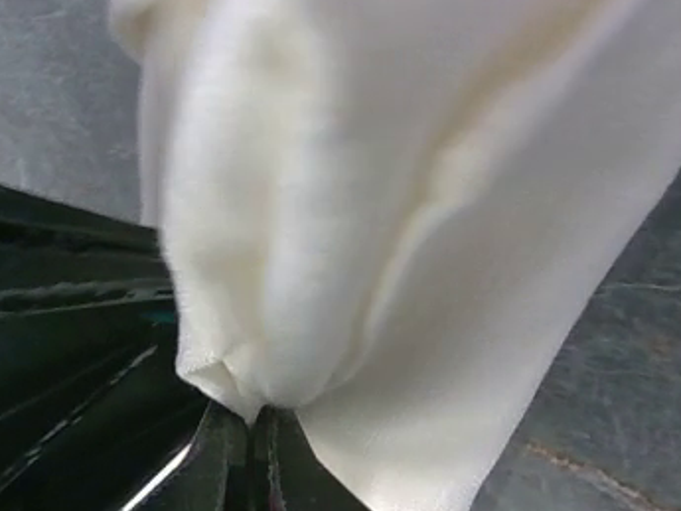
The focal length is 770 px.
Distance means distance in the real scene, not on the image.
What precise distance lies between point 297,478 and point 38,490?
6.0 cm

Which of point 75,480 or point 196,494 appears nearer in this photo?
point 196,494

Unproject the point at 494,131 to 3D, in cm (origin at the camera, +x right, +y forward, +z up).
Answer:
(2.3, 12.0, 1.9)

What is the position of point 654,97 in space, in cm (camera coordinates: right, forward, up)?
(4.4, 11.4, 2.2)

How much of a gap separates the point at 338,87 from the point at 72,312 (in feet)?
0.184

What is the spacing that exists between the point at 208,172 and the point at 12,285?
36mm

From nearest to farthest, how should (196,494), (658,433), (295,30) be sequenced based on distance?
(196,494)
(295,30)
(658,433)

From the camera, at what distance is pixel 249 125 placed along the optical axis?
4.80 inches

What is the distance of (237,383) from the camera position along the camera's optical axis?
0.130 meters

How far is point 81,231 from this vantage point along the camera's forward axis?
131 millimetres

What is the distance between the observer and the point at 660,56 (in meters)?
0.111

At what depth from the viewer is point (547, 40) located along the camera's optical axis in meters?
0.116

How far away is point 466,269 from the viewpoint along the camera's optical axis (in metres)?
0.128

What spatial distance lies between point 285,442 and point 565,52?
0.227 ft

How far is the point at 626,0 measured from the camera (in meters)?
0.109

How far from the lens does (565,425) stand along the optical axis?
14.5 centimetres

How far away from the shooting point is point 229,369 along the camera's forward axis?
0.426ft

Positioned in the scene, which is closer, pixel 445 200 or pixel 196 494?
pixel 196 494

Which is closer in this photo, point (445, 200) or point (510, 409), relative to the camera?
point (445, 200)

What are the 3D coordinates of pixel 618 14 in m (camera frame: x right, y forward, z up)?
(0.037, 0.110, 0.032)

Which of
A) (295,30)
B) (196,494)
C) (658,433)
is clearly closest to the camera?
(196,494)

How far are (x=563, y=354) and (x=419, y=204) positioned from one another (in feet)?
0.133

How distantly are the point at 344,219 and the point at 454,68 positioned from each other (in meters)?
0.028
